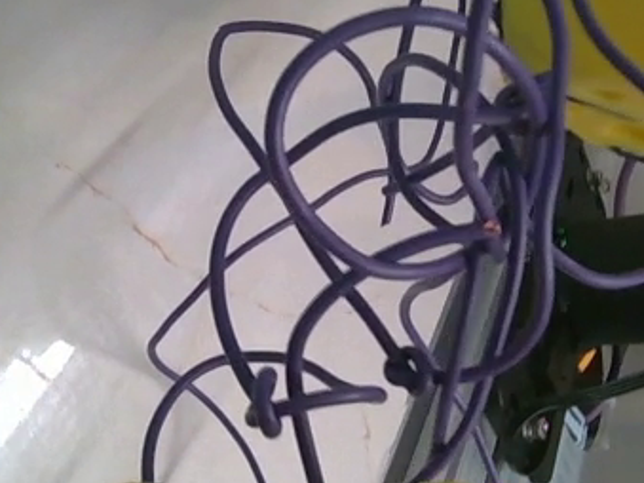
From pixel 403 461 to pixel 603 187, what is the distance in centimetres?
28.3

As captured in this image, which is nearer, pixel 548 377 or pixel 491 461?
pixel 491 461

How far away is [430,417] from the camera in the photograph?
0.908 ft

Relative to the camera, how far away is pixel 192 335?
18.4 centimetres

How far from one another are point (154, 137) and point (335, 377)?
9.0cm

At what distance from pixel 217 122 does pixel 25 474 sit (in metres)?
0.101

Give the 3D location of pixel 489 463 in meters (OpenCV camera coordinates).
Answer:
(0.066, 0.088, 0.299)

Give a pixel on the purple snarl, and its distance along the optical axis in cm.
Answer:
(392, 225), 26.9 cm

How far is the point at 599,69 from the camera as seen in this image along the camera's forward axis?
0.327 ft

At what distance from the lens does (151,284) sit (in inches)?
6.87

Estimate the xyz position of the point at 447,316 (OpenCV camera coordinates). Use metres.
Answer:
(0.049, 0.029, 0.295)

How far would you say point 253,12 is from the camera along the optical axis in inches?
8.59

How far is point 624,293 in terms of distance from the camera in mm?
341

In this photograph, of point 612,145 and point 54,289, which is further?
point 54,289

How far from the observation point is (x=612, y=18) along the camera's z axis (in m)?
0.098

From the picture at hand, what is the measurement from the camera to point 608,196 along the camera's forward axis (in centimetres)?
48.9

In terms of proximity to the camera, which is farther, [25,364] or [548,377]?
[548,377]

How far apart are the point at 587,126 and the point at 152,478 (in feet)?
0.388
